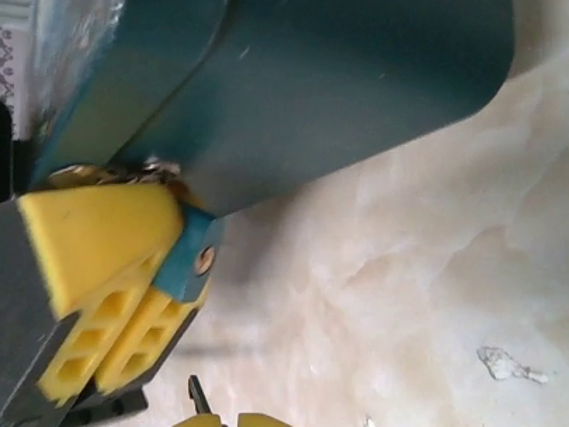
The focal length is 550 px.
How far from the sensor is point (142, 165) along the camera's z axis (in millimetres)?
138

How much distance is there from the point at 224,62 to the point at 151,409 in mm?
309

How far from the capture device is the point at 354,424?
6.73 inches

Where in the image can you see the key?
[197,392]

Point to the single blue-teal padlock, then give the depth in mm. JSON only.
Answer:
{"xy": [197, 256], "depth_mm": 149}

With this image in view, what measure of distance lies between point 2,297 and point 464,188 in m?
0.119

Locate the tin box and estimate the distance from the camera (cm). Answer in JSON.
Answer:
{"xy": [340, 21], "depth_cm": 9.2}

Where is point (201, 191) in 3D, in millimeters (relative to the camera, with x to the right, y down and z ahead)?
(-24, -6, 161)

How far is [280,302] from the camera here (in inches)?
8.19

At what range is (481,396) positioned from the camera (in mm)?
132

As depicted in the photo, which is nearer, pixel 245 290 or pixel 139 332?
pixel 139 332

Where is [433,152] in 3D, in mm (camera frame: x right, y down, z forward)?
(37, -15, 144)

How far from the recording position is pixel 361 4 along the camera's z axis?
0.303ft

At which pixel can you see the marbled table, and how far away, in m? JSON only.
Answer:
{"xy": [509, 315], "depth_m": 0.126}

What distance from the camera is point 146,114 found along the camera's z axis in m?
0.107

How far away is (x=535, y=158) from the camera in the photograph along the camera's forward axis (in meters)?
0.120

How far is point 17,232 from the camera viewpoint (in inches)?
5.37

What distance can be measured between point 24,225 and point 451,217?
0.107 meters

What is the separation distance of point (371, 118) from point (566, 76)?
0.125ft

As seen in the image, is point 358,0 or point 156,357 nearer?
point 358,0

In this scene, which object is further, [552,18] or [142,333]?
[142,333]
